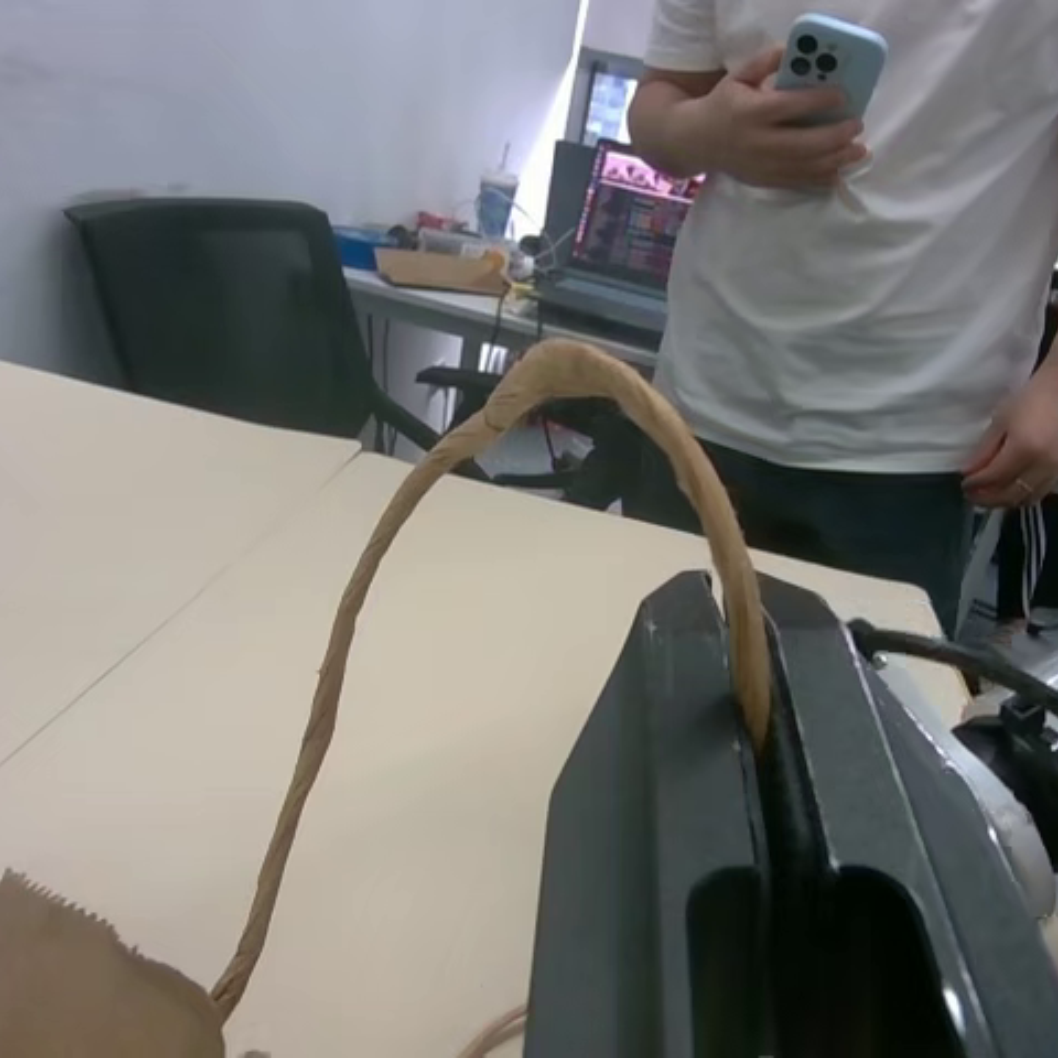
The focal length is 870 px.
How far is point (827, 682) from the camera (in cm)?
7.0
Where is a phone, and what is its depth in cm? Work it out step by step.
Location: (832, 54)
Edge pixels: (784, 58), (874, 88)
Size in the image = √((874 - 784)² + (88 - 58)²) = 95 px
Actual size ≈ 7.0 cm
Distance from the camera = focal length · actual size / size in the image = 870 · 7.0 / 95 = 64.1 cm
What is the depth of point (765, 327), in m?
0.82
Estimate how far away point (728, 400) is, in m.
0.88
